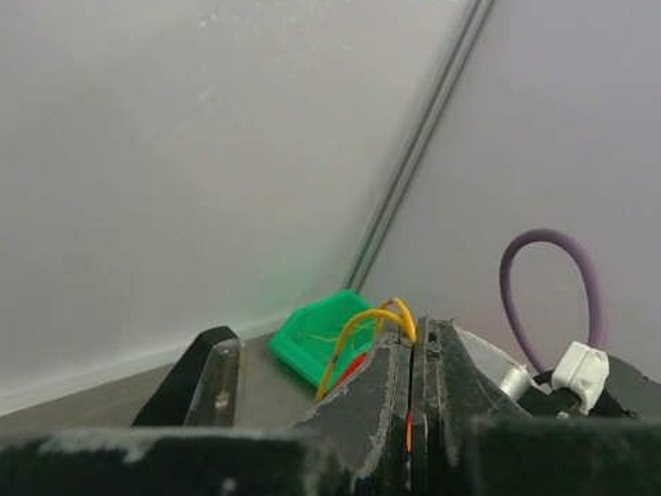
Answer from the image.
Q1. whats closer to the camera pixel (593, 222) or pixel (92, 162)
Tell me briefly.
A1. pixel (92, 162)

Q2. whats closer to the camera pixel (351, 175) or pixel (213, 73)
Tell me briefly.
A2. pixel (213, 73)

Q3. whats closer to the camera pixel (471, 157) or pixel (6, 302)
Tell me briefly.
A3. pixel (6, 302)

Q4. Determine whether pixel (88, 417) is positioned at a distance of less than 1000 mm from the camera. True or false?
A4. true

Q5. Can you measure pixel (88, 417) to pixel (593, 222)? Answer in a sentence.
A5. My estimate is 713 mm.

